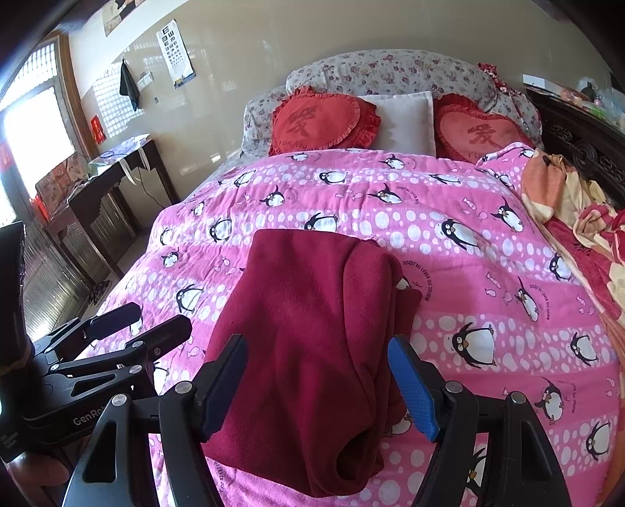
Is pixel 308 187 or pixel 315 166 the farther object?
pixel 315 166

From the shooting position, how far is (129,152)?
1120 millimetres

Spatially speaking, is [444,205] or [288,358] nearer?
[288,358]

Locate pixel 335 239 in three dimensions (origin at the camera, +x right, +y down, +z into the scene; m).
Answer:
(0.022, -0.039, 0.246)

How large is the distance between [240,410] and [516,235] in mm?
388

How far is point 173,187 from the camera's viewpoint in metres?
1.623

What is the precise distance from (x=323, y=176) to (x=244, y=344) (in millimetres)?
375

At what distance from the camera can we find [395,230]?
0.973 feet

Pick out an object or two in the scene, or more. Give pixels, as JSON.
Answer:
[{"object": "dark wooden desk", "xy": [109, 183]}]

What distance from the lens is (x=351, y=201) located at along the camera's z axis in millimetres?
337

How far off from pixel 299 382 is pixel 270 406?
0.094 feet

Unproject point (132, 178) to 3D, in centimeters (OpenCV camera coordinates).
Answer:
(-124.2, -67.6, 119.8)

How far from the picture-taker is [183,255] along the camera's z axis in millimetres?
408

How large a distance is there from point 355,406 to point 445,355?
0.122m

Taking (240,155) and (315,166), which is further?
(240,155)

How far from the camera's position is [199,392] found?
0.234 ft

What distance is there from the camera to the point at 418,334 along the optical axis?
0.750 ft

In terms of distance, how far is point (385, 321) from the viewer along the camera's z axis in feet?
0.595
